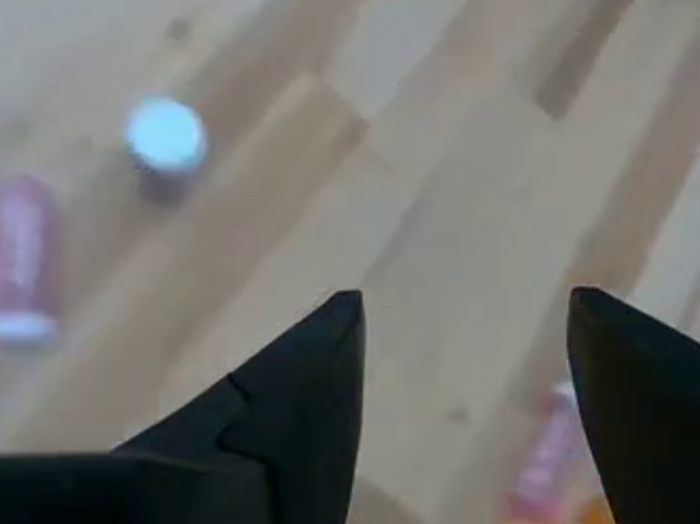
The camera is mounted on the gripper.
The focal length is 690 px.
Prompt: I'd like to know the width of the white cap seen at (x=168, y=138). Reply in plain English.
Response: About 1.1 inches, judging by the image.

